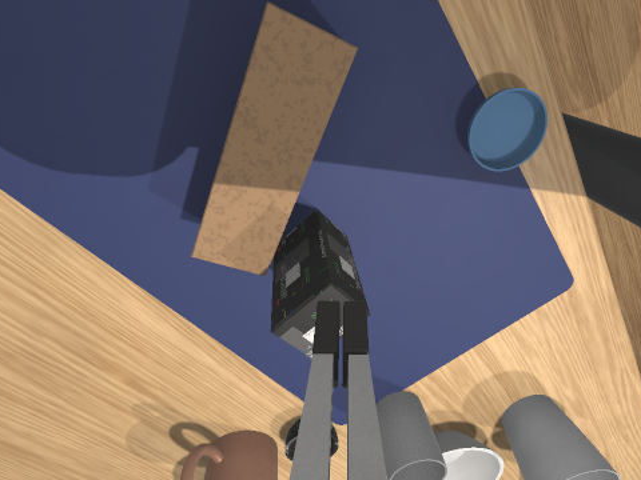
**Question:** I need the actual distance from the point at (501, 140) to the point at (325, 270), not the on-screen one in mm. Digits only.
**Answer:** 157

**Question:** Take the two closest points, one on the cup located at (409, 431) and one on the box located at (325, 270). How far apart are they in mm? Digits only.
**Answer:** 173

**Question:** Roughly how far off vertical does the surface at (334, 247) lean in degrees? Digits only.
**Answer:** 0

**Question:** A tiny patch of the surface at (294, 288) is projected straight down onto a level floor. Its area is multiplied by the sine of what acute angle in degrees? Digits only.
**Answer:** 0

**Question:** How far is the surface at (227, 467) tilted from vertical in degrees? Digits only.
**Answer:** 0

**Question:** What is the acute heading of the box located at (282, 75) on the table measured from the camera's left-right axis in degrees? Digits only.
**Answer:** 68

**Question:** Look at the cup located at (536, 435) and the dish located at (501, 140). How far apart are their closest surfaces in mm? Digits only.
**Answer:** 284

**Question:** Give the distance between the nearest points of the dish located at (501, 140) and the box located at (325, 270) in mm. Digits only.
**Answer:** 104

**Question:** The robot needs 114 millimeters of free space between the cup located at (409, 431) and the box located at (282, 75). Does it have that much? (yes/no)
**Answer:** yes

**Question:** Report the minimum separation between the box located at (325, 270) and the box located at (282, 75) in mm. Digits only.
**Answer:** 6

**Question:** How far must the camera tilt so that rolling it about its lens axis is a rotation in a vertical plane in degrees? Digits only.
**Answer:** 60

